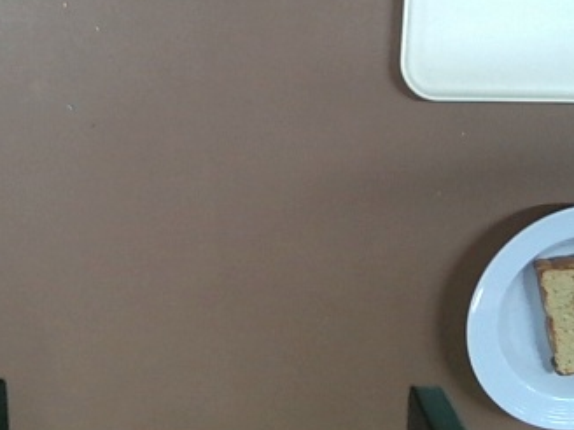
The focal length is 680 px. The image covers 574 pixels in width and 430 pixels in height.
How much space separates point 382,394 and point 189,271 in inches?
8.73

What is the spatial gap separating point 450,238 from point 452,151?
0.082 meters

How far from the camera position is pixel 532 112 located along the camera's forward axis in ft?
1.995

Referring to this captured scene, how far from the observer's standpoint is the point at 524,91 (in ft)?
1.965

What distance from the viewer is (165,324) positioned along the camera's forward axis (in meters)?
0.628

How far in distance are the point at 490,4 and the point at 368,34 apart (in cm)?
10.8

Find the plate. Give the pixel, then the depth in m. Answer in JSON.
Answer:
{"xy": [508, 336], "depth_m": 0.643}

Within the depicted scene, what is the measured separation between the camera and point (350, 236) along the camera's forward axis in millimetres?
623

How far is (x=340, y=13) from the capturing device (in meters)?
0.568

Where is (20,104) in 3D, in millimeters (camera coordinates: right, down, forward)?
(-228, -95, 561)

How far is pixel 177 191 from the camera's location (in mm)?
596

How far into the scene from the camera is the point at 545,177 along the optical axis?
62.6 centimetres

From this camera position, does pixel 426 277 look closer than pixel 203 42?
No

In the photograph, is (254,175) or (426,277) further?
(426,277)

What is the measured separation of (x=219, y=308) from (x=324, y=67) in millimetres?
238

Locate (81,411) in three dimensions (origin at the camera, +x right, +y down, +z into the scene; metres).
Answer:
(-0.194, 0.185, 0.644)

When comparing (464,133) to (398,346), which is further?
(398,346)

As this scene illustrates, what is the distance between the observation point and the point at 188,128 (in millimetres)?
581
